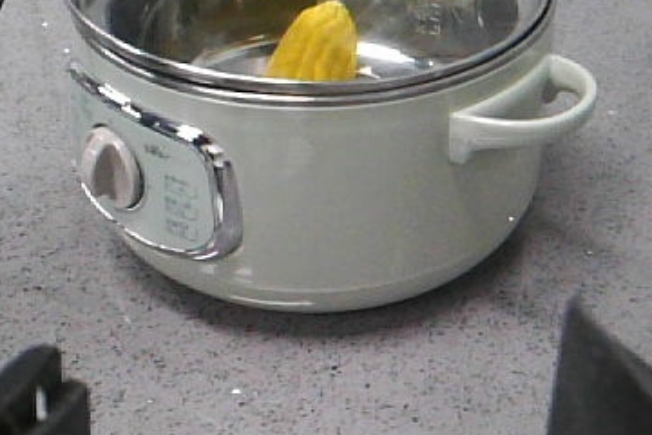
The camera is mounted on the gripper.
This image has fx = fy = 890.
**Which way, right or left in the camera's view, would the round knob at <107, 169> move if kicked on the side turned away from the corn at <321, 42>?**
right

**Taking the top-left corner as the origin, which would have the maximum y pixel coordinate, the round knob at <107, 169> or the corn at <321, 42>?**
the round knob

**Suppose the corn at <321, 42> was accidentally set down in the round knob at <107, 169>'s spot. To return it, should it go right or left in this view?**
right

